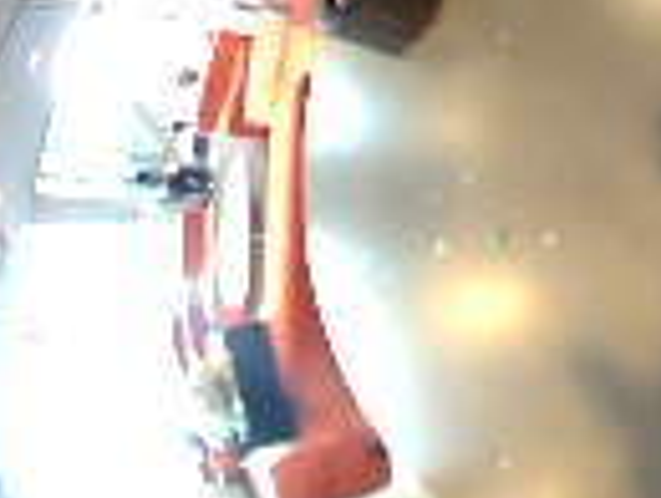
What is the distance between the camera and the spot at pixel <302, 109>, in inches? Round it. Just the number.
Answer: 42
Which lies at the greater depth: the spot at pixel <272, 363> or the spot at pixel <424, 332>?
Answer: spot at pixel <272, 363>
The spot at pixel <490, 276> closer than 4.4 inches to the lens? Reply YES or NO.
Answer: NO
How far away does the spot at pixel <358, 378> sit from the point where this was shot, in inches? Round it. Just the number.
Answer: 19
